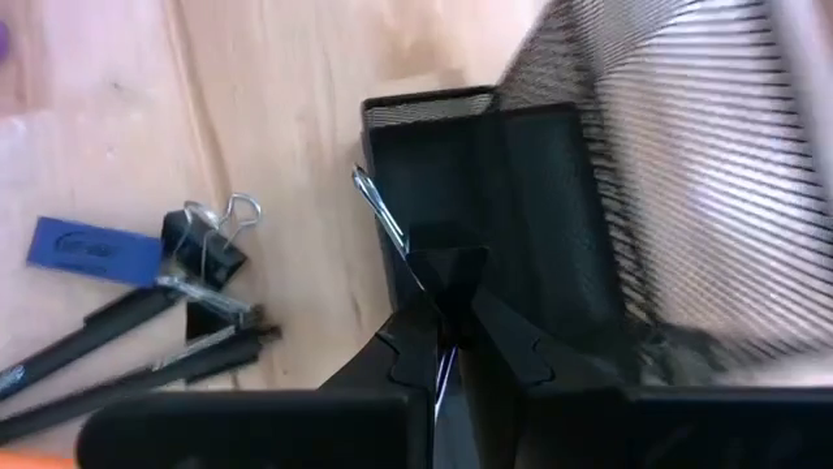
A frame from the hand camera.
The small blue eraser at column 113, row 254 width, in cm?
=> 1.9 centimetres
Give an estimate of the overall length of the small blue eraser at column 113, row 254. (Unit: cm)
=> 4.9 centimetres
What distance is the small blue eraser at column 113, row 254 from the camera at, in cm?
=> 16.6 centimetres
